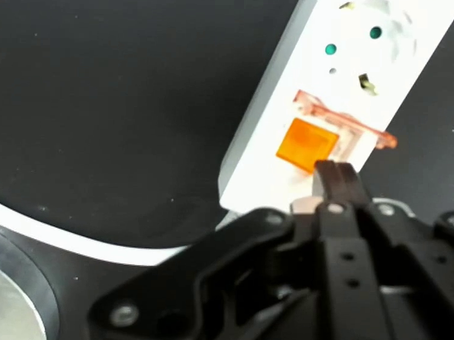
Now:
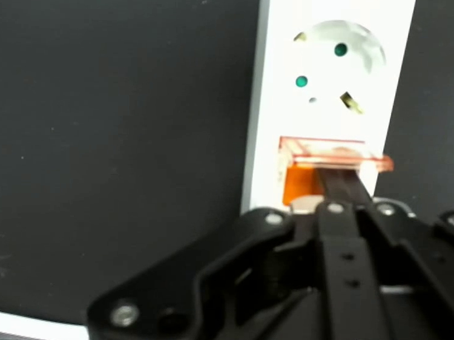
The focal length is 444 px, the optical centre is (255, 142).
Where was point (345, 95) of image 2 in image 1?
[364, 76]
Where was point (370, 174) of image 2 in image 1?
[364, 155]
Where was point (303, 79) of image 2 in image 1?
[332, 48]
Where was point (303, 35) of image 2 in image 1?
[350, 5]
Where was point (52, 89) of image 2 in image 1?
out of view
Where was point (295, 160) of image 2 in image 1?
[304, 114]
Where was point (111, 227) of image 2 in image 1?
[97, 132]
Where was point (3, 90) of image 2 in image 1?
out of view
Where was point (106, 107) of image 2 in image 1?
[137, 14]
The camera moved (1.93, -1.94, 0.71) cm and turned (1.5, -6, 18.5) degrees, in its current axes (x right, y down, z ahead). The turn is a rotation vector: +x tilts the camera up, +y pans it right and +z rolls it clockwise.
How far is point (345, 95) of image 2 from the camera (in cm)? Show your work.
Same point in image 1: (364, 76)
Lens distortion: small
Corrected for the turn = (364, 76) rotated by (-1.5, 6, -18.5) degrees = (388, 46)
Parallax in y = 46 - 95 = -49 px
Pixels from centre = 46 - 142 = -96 px
Depth = (focal length · move down - pixels from centre · move ahead) / parallax = (444 · (-1.94) - (-96) · 0.71) / (-49) = (-861.36 - (-68.16)) / (-49) = -793.2 / (-49) = 16.2 cm
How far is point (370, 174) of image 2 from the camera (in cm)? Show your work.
Same point in image 1: (364, 155)
Lens distortion: small
Corrected for the turn = (364, 155) rotated by (-1.5, 6, -18.5) degrees = (414, 123)
Parallax in y = 123 - 174 = -51 px
Pixels from centre = 123 - 142 = -19 px
Depth = (focal length · move down - pixels from centre · move ahead) / parallax = (444 · (-1.94) - (-19) · 0.71) / (-51) = (-861.36 - (-13.49)) / (-51) = -847.87 / (-51) = 16.6 cm
